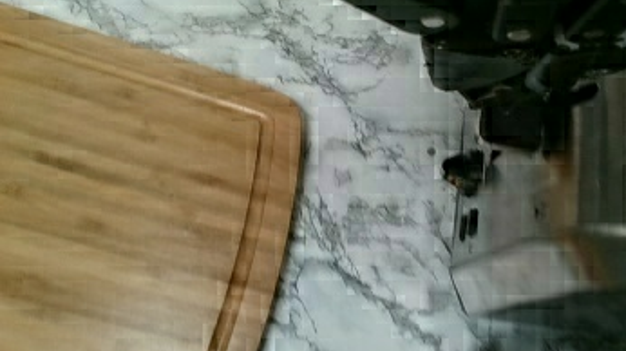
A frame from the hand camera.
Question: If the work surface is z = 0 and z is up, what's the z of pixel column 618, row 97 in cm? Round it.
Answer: Its height is 18 centimetres.

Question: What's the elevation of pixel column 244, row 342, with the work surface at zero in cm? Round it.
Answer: It's 2 centimetres up.

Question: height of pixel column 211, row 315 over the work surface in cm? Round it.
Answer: It's 2 centimetres up.

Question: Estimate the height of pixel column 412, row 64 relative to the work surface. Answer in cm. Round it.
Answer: It's 0 centimetres up.

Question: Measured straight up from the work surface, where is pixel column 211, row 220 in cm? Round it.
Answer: It's 2 centimetres up.

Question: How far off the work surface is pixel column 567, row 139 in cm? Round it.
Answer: Its height is 16 centimetres.

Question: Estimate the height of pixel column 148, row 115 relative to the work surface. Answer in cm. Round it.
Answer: Its height is 2 centimetres.

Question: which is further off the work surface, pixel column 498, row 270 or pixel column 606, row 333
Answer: Pixel column 498, row 270 is higher.

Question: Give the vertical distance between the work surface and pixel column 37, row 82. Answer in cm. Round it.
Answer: It's 2 centimetres up.

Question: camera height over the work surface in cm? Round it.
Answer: The camera is at 35 centimetres.

